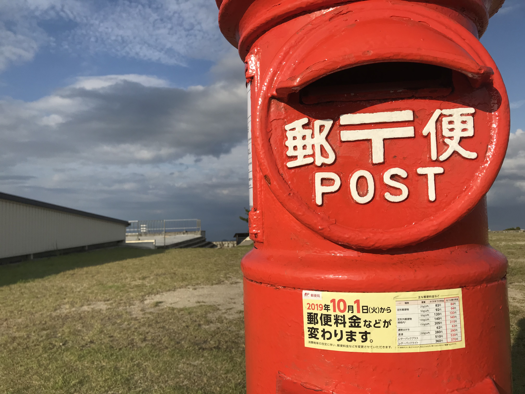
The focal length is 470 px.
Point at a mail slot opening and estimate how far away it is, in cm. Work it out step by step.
Location: (380, 82)
Edge pixels: (300, 91), (451, 77)
Size in pixels = √((451 − 300)² + (91 − 77)²) = 152 px
True size ≈ 22.2 cm
Distance from the camera = focal length × true size / size in pixels = 470 × 22.2 / 152 = 68.6 cm
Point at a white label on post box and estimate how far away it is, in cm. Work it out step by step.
Location: (384, 321)
Edge pixels: (304, 321), (461, 321)
Size in pixels = 461 − 304 = 157 px
True size ≈ 21.2 cm
Distance from the camera = focal length × true size / size in pixels = 470 × 21.2 / 157 = 63.5 cm
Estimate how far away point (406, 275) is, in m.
0.618
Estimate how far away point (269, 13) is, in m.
0.715
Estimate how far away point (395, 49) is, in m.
0.593
